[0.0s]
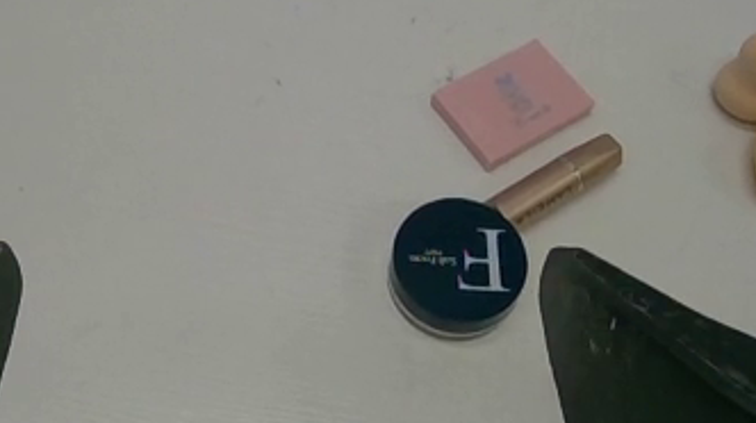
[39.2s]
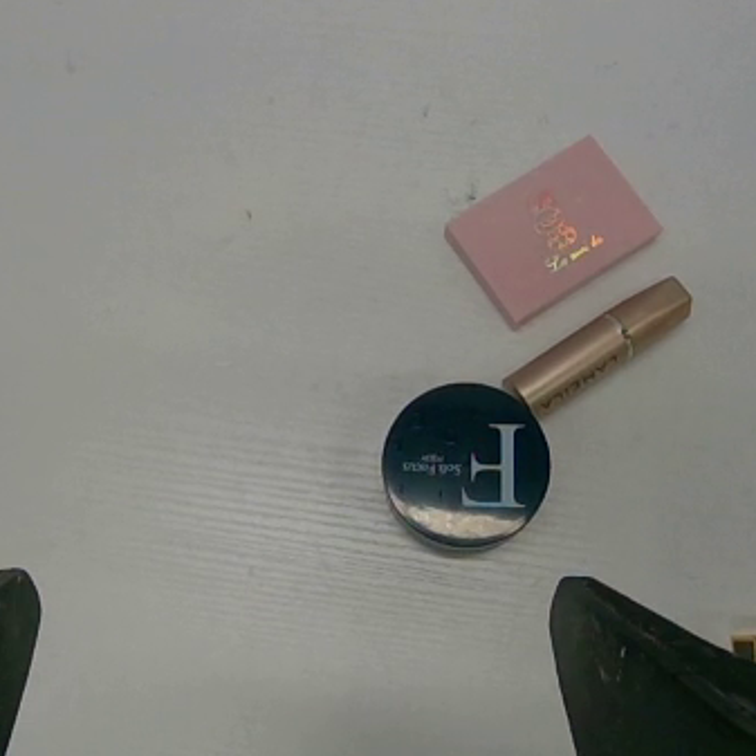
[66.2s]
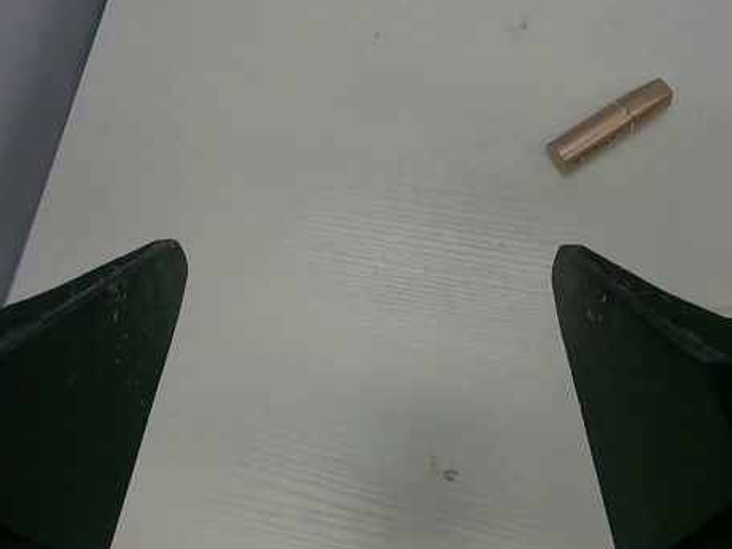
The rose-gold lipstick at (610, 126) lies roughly 26.0 cm from the fingertips.
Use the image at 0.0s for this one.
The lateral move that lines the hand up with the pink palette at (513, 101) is 11.3 cm to the right.
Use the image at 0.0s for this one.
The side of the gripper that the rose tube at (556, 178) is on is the right.
